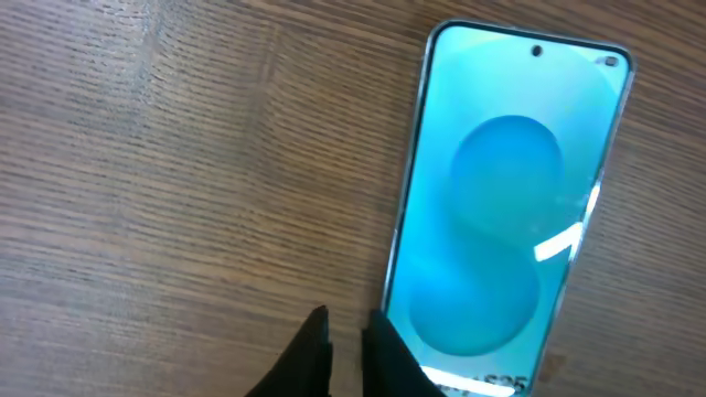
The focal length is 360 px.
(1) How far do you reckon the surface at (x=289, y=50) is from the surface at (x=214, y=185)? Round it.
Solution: 2 inches
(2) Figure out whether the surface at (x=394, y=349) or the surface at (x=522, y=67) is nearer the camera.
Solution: Going with the surface at (x=394, y=349).
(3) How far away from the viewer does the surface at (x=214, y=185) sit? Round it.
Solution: Around 5 inches.
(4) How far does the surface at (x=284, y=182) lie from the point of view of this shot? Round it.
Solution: Close to 5 inches.
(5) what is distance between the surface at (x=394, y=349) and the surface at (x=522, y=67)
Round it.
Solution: They're about 4 inches apart.
